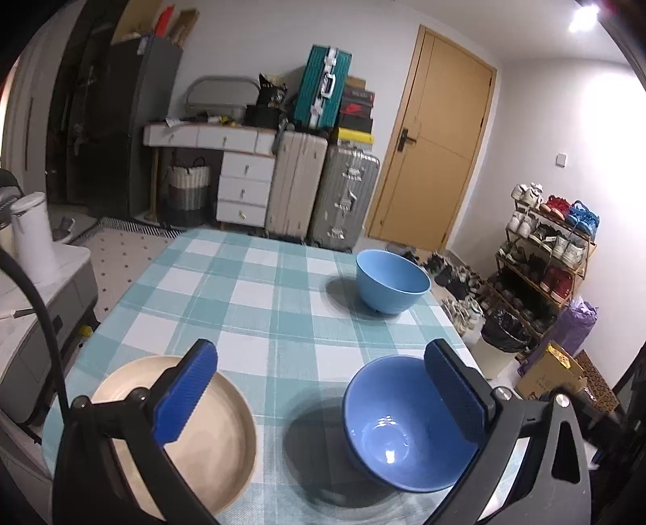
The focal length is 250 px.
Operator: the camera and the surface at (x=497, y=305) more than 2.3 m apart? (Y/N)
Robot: N.
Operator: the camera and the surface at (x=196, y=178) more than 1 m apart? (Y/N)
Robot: Y.
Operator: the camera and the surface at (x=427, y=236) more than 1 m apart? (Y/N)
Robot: Y.
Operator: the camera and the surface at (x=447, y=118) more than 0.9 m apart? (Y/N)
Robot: Y.
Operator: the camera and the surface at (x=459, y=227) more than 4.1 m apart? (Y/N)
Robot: N.
